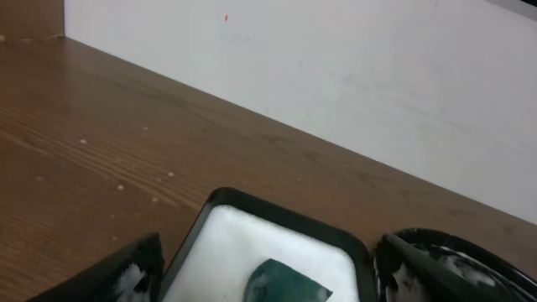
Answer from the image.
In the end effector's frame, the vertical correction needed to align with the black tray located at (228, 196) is 4.5 inches down.
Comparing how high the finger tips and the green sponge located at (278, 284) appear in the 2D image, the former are higher.
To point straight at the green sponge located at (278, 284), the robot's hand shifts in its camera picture down.
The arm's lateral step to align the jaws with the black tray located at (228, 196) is 1.9 inches left.
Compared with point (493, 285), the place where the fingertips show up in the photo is higher.
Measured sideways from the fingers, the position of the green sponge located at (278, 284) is 0.3 inches right.
